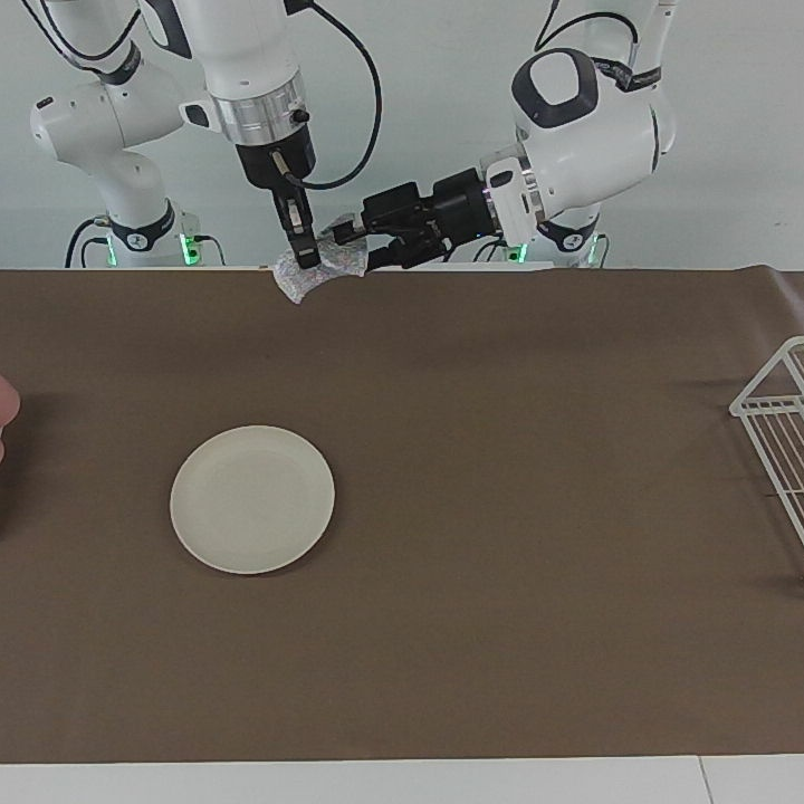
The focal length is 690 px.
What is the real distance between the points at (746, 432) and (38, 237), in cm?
182.0
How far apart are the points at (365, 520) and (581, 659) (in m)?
0.326
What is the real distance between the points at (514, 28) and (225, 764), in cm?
153.8
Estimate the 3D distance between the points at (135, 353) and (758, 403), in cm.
99.9
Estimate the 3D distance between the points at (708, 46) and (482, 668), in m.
1.519
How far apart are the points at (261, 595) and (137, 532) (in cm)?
19.8
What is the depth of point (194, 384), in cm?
108.9
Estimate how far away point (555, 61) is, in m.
0.713
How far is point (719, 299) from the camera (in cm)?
121.7
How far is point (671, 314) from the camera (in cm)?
119.3
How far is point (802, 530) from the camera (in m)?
0.942
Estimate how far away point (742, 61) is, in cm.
161.7
